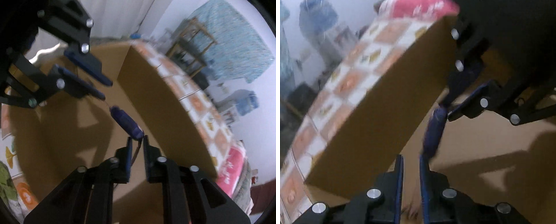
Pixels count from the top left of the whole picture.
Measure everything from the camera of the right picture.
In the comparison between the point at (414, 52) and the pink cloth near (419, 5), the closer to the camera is the point at (414, 52).
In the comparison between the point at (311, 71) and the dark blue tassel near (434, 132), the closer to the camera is the dark blue tassel near (434, 132).
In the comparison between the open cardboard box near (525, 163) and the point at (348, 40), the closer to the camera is the open cardboard box near (525, 163).
